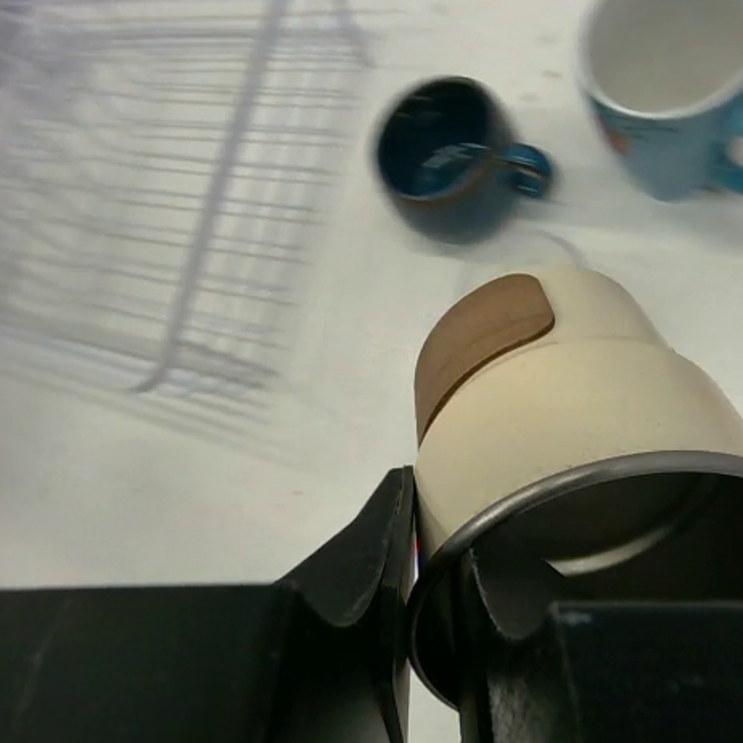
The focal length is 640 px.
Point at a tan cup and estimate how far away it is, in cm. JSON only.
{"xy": [554, 394], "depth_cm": 10.0}
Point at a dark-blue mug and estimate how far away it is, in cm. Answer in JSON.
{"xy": [428, 148], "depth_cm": 37.9}
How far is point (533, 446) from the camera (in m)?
0.094
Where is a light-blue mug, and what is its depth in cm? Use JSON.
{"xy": [671, 71], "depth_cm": 30.1}
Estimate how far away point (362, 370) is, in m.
0.408
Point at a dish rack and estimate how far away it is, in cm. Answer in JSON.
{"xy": [118, 205], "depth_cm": 52.6}
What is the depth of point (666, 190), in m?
0.338
